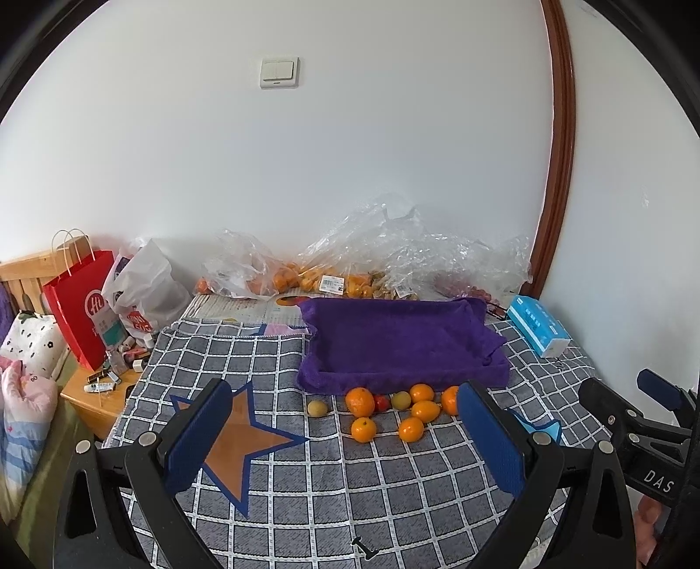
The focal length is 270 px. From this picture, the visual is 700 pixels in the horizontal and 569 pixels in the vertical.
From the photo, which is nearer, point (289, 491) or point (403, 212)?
point (289, 491)

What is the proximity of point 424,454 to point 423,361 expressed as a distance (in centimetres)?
17.7

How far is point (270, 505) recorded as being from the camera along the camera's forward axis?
216 millimetres

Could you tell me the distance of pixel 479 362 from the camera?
0.428m

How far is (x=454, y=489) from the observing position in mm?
238

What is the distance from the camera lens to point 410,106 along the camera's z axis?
1.604 ft

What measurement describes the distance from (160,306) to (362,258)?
50.5 centimetres

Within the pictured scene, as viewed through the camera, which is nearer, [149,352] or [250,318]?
[250,318]

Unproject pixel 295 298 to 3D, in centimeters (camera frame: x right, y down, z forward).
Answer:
(-10.9, -1.2, 57.7)

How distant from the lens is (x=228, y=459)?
0.827 ft

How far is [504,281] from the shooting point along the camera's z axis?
2.079 feet

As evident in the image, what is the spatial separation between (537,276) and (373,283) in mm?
554

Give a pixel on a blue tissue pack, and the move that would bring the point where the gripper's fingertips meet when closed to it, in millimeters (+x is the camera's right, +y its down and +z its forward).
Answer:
(538, 324), offset (404, 8, 326)

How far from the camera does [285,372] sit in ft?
1.270

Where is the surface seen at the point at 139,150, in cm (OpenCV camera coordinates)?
(-54.5, -40.6, 46.6)

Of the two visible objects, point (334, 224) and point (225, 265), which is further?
point (334, 224)

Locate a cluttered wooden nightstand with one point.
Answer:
[101, 398]

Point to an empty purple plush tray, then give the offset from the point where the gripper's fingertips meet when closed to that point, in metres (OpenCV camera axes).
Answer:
(403, 377), offset (0.081, 0.067, 0.231)

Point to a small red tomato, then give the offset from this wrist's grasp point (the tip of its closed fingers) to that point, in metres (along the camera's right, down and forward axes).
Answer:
(382, 403), offset (0.049, 0.097, 0.210)

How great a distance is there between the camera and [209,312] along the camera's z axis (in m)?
0.502

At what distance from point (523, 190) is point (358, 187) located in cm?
48.4

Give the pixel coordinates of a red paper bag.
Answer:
(83,307)
